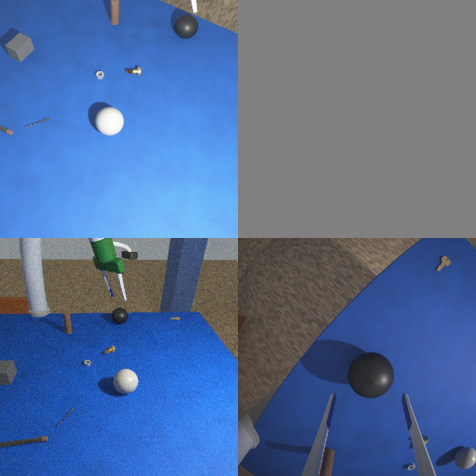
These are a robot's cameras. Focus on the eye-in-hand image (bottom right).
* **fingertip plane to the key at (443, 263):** 17.2 cm
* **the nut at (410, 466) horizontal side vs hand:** Right
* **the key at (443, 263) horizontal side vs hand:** Right
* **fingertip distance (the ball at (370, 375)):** 4.2 cm
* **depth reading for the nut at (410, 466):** 27.5 cm
